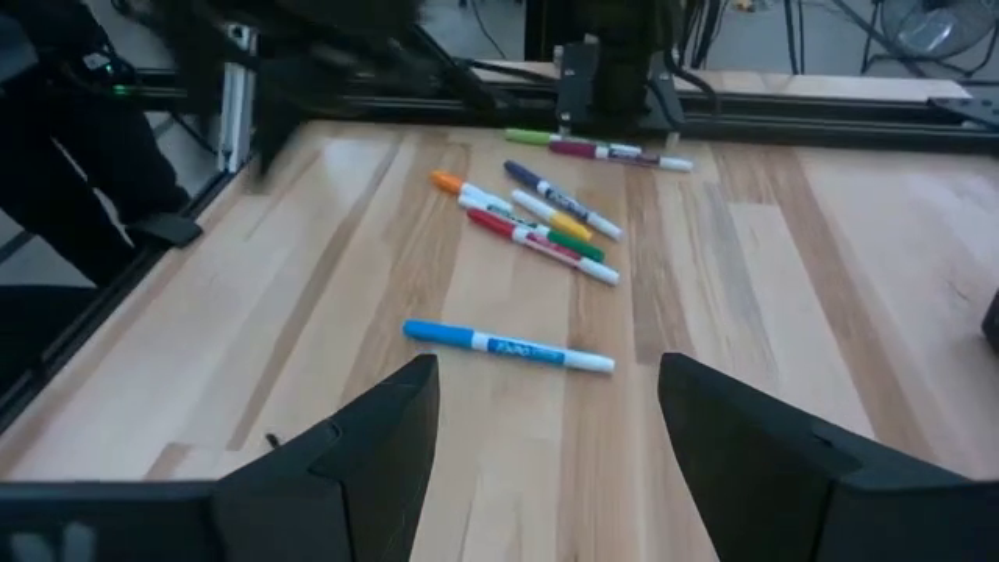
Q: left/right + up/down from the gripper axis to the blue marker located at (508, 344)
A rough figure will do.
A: left by 1 centimeter, then down by 9 centimeters
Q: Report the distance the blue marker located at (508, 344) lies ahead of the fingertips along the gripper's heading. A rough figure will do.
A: roughly 19 centimeters
